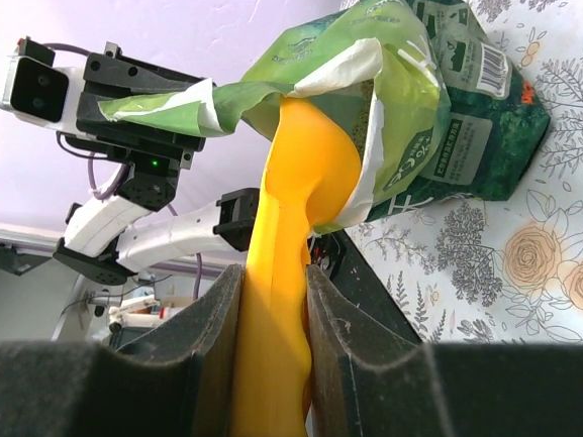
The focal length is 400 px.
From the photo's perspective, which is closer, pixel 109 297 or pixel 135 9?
pixel 135 9

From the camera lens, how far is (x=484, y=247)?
0.286m

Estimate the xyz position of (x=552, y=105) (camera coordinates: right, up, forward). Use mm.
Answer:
(165, 72, 254)

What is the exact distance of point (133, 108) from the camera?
243mm

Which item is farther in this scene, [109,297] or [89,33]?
[109,297]

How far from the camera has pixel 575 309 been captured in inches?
8.48

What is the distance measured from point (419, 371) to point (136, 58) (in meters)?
0.851

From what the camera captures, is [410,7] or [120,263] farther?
[120,263]

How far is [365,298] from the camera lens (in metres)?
0.443

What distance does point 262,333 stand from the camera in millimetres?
112

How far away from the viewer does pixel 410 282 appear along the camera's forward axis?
362 millimetres

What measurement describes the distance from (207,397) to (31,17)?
87.3 centimetres

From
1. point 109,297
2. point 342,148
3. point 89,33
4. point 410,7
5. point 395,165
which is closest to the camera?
point 342,148

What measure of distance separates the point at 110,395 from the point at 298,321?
0.273 feet

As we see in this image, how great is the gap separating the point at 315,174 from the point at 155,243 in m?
0.459

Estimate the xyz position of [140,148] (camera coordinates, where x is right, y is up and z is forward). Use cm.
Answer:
(-12.9, 6.0, 33.6)

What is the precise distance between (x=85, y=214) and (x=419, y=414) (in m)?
0.582

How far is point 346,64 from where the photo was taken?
8.50 inches

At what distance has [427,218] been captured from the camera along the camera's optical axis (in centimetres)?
35.6

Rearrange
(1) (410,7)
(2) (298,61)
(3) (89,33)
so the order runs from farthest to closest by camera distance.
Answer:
(3) (89,33)
(1) (410,7)
(2) (298,61)

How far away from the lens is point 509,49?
29.9 cm

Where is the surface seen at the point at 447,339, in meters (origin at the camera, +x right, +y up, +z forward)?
(0.118, -0.092, 0.303)

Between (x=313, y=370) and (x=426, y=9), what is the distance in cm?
26.4
